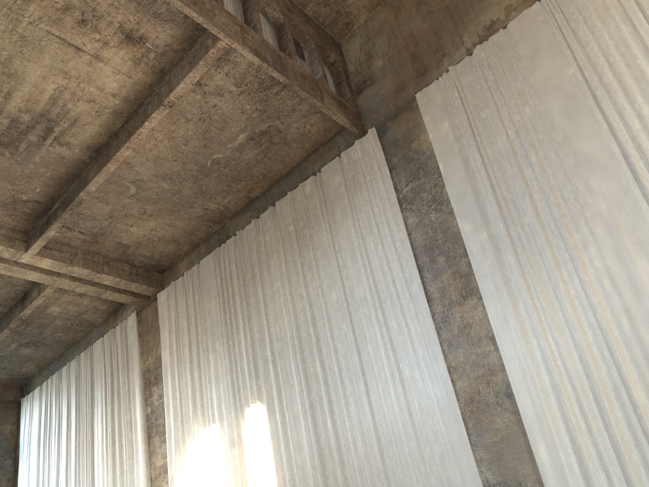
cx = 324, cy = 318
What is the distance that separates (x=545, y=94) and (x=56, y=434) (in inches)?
646

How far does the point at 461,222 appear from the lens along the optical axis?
9.22 m

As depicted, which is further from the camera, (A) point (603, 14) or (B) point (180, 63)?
(B) point (180, 63)

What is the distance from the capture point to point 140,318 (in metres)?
15.9

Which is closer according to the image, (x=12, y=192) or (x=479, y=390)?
(x=479, y=390)

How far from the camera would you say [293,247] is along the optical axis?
11893mm

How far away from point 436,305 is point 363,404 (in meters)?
2.15

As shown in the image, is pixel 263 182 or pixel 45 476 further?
pixel 45 476

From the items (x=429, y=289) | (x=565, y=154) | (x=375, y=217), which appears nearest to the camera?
(x=565, y=154)

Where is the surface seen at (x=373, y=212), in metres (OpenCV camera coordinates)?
(0.93, -2.01, 10.56)

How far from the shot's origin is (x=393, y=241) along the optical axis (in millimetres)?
10091

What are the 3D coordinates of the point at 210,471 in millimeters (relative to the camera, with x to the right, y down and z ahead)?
(-2502, 3355, 12250)

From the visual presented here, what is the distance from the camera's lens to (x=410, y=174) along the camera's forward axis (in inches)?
409

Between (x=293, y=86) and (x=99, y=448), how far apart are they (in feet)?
37.0

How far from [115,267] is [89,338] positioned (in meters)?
4.40

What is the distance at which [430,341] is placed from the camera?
9181 mm

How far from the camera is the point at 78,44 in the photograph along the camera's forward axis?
9.06 m

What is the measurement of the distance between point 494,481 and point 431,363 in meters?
2.04

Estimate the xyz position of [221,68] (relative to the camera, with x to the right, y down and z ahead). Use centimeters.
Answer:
(-184, -448, 997)

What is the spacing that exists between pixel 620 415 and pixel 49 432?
55.4 feet

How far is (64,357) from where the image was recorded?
1877 cm

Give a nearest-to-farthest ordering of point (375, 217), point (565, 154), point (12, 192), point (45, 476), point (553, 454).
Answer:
1. point (553, 454)
2. point (565, 154)
3. point (375, 217)
4. point (12, 192)
5. point (45, 476)

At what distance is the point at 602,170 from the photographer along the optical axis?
25.7ft
